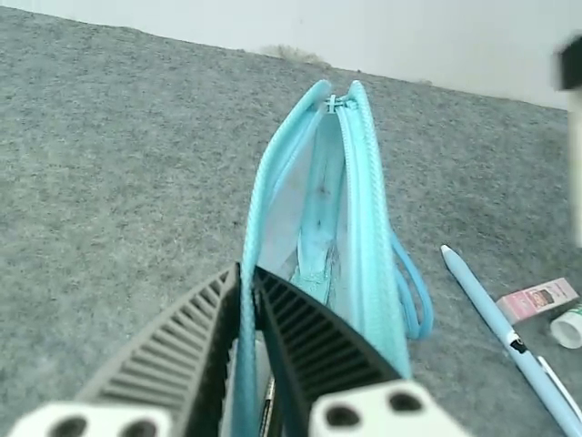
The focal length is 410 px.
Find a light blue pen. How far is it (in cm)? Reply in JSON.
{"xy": [505, 332], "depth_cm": 32.7}
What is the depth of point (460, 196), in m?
0.45
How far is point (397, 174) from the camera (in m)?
0.46
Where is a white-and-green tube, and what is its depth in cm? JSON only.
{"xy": [568, 326], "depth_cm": 32.9}
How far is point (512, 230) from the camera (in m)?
0.43
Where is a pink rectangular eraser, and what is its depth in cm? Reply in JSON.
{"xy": [536, 299], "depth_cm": 35.5}
